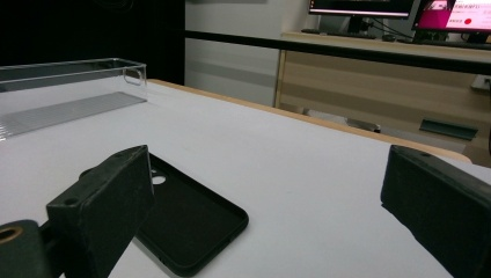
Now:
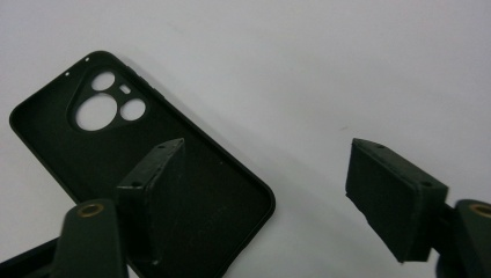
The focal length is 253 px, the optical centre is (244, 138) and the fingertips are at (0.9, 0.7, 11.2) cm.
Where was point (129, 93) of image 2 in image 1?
[155, 172]
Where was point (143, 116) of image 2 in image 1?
[163, 182]
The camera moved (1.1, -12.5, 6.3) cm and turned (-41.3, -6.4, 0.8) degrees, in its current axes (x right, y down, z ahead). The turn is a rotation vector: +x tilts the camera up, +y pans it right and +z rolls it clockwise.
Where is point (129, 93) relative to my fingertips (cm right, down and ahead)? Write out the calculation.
In image 1: (155, 172)
Lens distortion: small
With the camera's turn undone = (155, 172) rotated by (41.3, 6.4, -0.8) degrees = (173, -27)
Shift in y = -27 - 93 = -120 px
Pixels from centre = -27 - 138 = -165 px
Depth = (focal length * move down - pixels from centre * move ahead) / shift = (253 * (-12.5) - (-165) * 6.3) / (-120) = (-3162.5 - (-1039.5)) / (-120) = -2123 / (-120) = 17.7 cm
Right of the camera ≈ -8.2 cm
Down from the camera ≈ -3.2 cm
Offset = (right, down, depth) - fingertips = (-8.2, -3.2, 17.7) - (0.9, 0.7, 11.2) = (-9.1, -3.9, 6.5) cm
If I closed now, would that point be between the fingertips? no
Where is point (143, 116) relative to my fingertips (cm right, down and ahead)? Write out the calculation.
In image 1: (163, 182)
Lens distortion: small
With the camera's turn undone = (163, 182) rotated by (41.3, 6.4, -0.8) degrees = (184, -14)
Shift in y = -14 - 116 = -130 px
Pixels from centre = -14 - 138 = -152 px
Depth = (focal length * move down - pixels from centre * move ahead) / shift = (253 * (-12.5) - (-152) * 6.3) / (-130) = (-3162.5 - (-957.6)) / (-130) = -2204.9 / (-130) = 17.0 cm
Right of the camera ≈ -6.9 cm
Down from the camera ≈ -1.5 cm
Offset = (right, down, depth) - fingertips = (-6.9, -1.5, 17.0) - (0.9, 0.7, 11.2) = (-7.8, -2.2, 5.8) cm
If I closed now, would that point be between the fingertips? no
